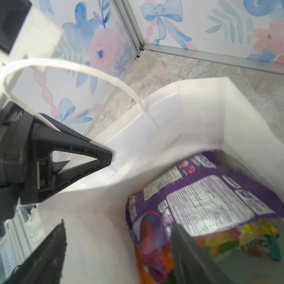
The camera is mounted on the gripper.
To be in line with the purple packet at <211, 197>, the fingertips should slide 0.102 m to the right.
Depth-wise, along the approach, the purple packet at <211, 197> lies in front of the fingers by 0.066 m.
